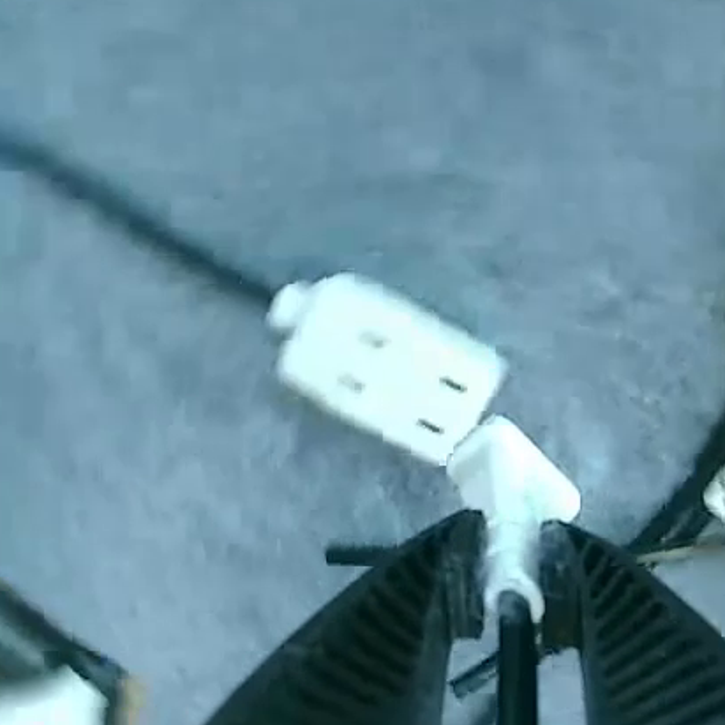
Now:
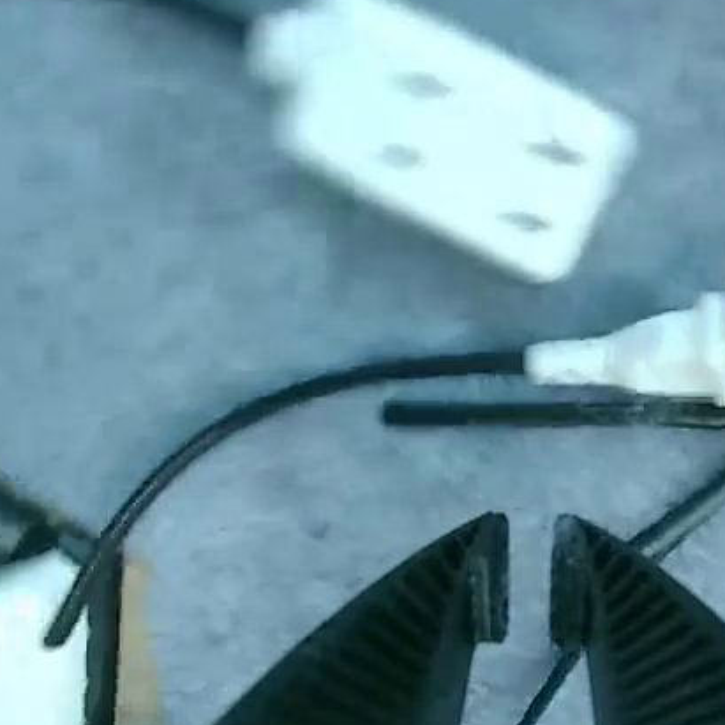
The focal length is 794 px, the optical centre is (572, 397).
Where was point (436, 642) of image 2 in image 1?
on the gripper
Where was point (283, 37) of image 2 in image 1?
[290, 301]
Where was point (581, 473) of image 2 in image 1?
hidden
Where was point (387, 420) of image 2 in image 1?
[327, 561]
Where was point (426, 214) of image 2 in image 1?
[369, 422]
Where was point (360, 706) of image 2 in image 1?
on the gripper
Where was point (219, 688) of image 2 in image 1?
out of view
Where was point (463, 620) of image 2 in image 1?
on the gripper
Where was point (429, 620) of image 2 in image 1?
on the gripper
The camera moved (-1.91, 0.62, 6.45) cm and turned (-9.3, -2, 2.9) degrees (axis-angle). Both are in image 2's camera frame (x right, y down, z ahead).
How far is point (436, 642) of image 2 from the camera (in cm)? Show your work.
In image 1: it moves with the camera, so can't triangulate
Depth by eye ≈ 10.0 cm
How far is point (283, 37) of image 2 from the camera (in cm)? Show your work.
In image 1: (290, 301)
Lens distortion: small
Corrected for the turn = (290, 301) rotated by (9.3, 2, -2.9) degrees = (305, 183)
Disparity in y = 183 − 37 = 146 px
Pixels from centre = 183 − 397 = -214 px
Depth = (focal length × move down − pixels from centre × move ahead) ÷ disparity = (794 × 0.62 − (-214) × 6.45) ÷ 146 = (492.28 − (-1380.3)) ÷ 146 = 1872.58 ÷ 146 = 12.8 cm
